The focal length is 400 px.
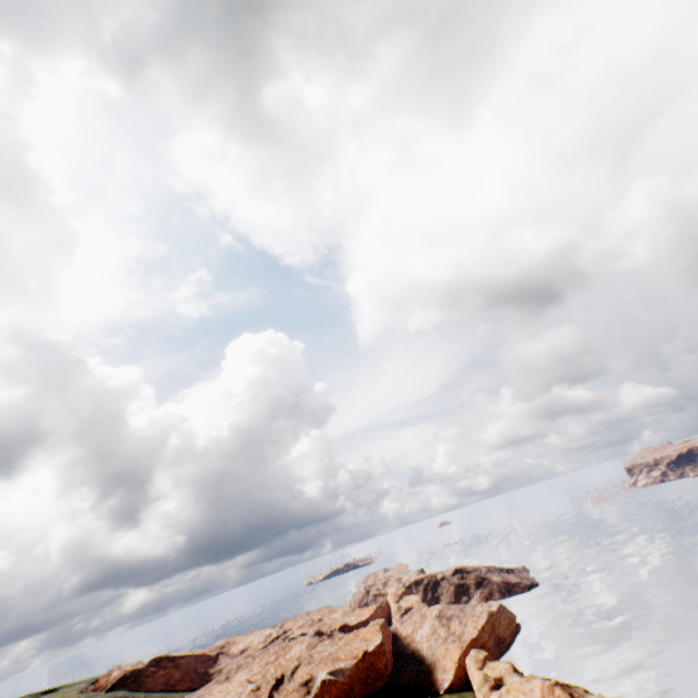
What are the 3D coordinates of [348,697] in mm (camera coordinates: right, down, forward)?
(-8, 55115, 61474)

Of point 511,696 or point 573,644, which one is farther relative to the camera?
point 573,644

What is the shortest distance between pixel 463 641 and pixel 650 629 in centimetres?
3103

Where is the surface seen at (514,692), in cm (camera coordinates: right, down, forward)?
(1833, 3840, 4328)

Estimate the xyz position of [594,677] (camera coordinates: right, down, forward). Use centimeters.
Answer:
(3653, 4917, 5790)

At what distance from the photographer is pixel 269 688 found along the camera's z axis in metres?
62.9

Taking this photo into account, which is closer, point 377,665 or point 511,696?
point 511,696

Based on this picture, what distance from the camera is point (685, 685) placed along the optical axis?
49709mm

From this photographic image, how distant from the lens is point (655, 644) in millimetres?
61053

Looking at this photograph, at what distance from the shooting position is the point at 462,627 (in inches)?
3051

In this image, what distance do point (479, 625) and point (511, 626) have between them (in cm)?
821

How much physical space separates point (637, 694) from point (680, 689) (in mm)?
5014

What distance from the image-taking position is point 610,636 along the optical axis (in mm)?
67801

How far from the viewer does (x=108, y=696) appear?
73711mm

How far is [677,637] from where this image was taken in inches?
2395

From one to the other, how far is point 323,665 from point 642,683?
149 feet

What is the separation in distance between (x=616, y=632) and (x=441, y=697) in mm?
32990

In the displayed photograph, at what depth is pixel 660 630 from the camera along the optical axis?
64.5 metres

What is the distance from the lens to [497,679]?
59.2 meters

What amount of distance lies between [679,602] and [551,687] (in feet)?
163
